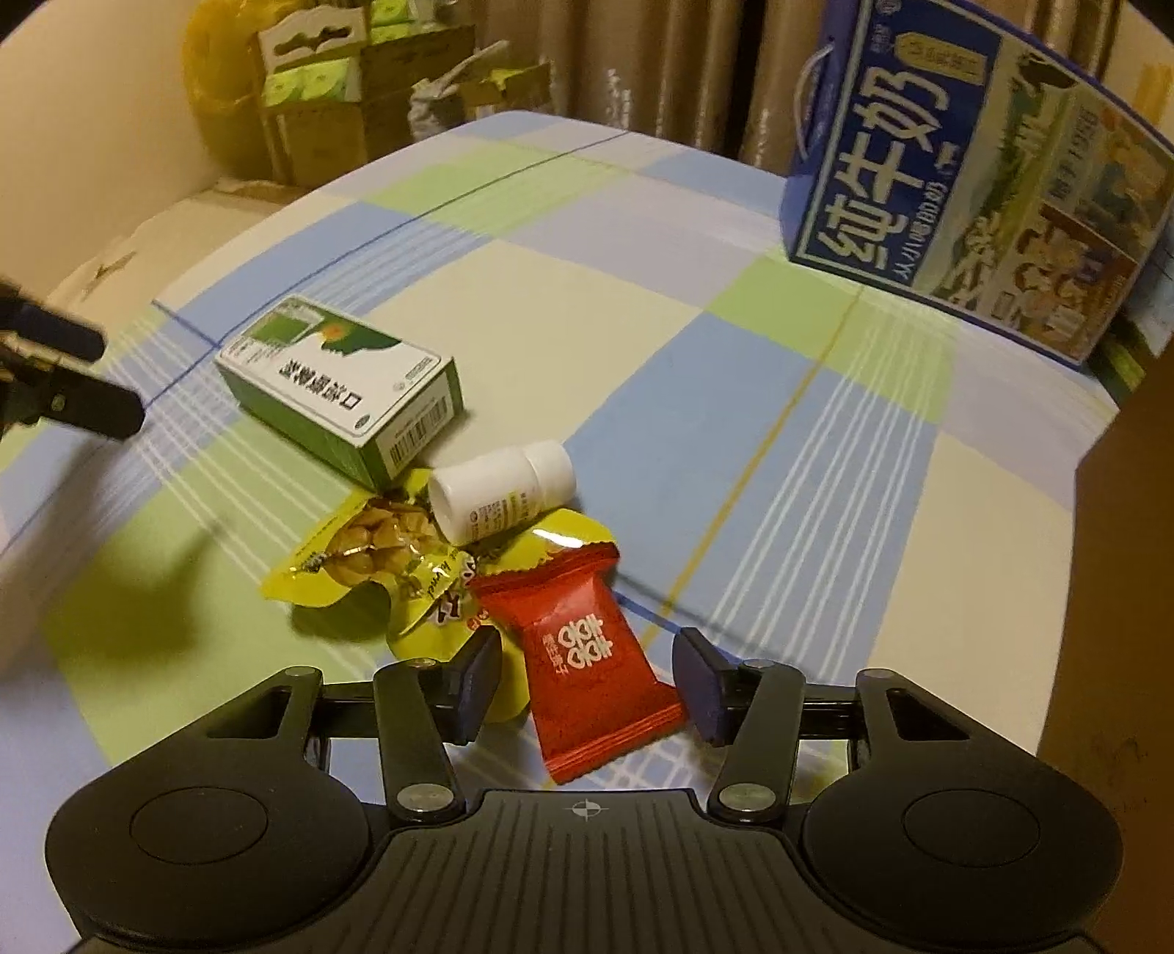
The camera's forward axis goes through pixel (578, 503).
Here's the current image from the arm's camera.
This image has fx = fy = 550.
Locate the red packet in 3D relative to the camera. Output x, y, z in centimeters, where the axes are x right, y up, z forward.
0.4, -5.4, 15.1
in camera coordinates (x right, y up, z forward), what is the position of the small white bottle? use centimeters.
-2.9, 0.5, 17.7
